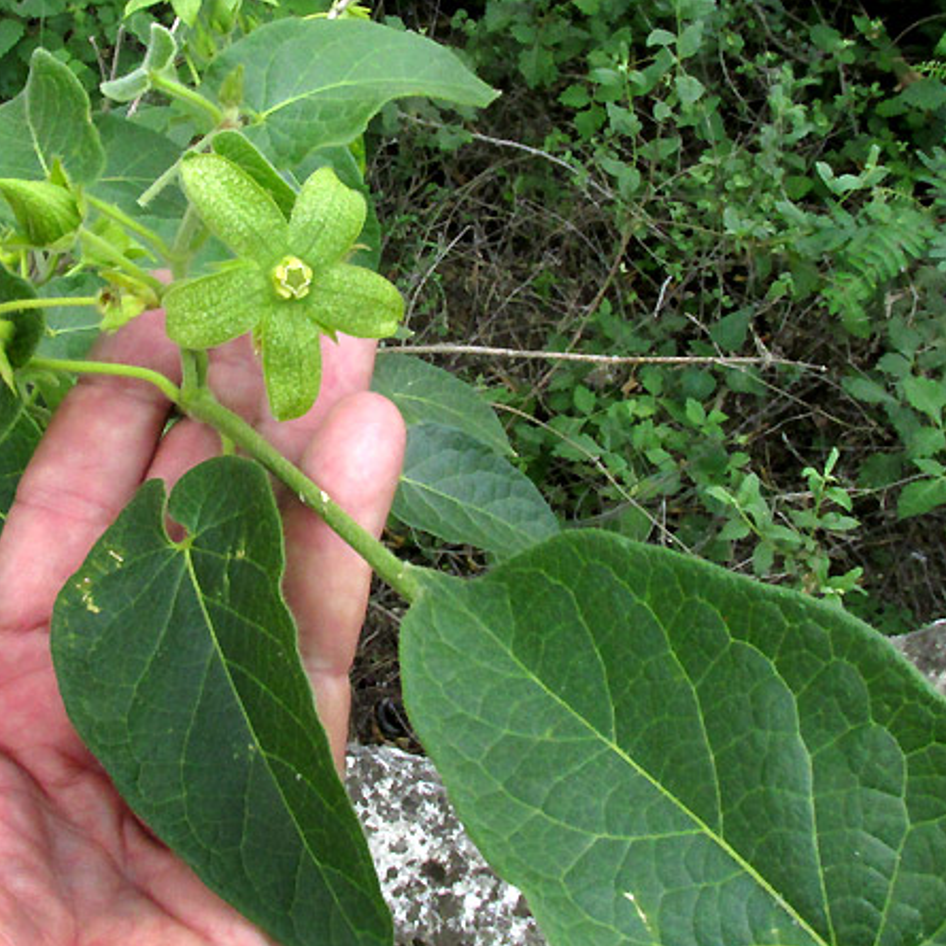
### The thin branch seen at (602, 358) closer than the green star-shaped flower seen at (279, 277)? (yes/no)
No.

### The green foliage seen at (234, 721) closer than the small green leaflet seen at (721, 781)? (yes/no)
No.

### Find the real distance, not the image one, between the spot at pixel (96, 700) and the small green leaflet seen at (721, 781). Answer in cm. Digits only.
12.6

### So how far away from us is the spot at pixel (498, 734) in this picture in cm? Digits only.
33.1

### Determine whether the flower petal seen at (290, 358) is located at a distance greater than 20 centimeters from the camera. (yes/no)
Yes.

